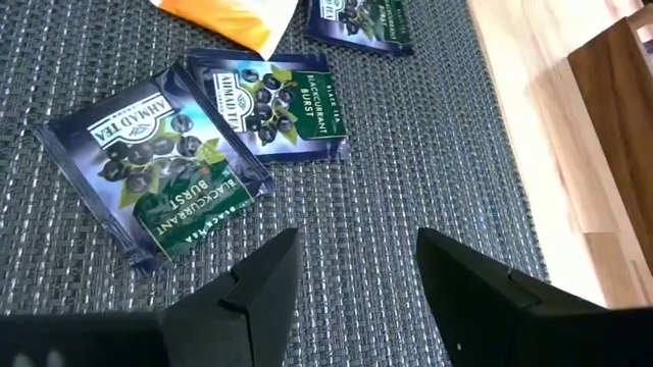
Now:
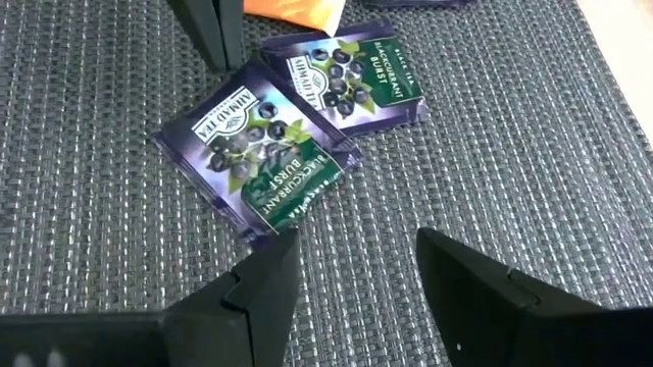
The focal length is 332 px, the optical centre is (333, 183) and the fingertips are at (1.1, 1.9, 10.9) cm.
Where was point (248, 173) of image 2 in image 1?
[146, 188]
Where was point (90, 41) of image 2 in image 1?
out of view
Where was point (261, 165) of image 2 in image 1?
[163, 181]
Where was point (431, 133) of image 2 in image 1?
[348, 172]
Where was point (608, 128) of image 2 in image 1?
[502, 192]
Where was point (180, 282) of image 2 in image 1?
[33, 305]
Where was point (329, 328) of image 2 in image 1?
out of view
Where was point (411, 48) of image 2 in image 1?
[343, 87]
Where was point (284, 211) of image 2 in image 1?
[180, 234]
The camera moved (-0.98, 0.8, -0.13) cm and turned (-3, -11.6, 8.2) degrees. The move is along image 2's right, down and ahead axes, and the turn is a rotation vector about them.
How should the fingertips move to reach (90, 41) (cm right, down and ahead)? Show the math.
Match in image 1: out of view, so can't triangulate
Depth by eye ≈ 17.0 cm
Right of the camera ≈ -12.6 cm
Down from the camera ≈ -7.4 cm
Offset = (right, down, depth) - fingertips = (-12.6, -7.4, 17.0) - (1.1, 1.9, 10.9) = (-13.7, -9.3, 6.1) cm
Between the fingers? no
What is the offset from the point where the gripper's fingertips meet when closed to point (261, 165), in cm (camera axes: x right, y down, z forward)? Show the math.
Match in image 1: (163, 181)
Lens distortion: small
With the camera's turn undone = (163, 181) rotated by (3, 11.6, -8.2) degrees = (241, 182)
Parallax in x = 241 - 261 = -20 px
Pixels from centre = 241 - 333 = -92 px
Depth = (focal length * move right - pixels from centre * move ahead) / parallax = (332 * (-0.98) - (-92) * (-0.13)) / (-20) = (-325.36 - 11.96) / (-20) = -337.32 / (-20) = 16.9 cm
Right of the camera = (x - centre x) * depth / focal length = (261 - 333) * 16.9 / 332 = -3.7 cm
Down from the camera = (y - centre y) * depth / focal length = (165 - 183) * 16.9 / 332 = -0.9 cm
Offset = (right, down, depth) - fingertips = (-3.7, -0.9, 16.9) - (1.1, 1.9, 10.9) = (-4.8, -2.8, 6.0) cm
Between the fingers? no
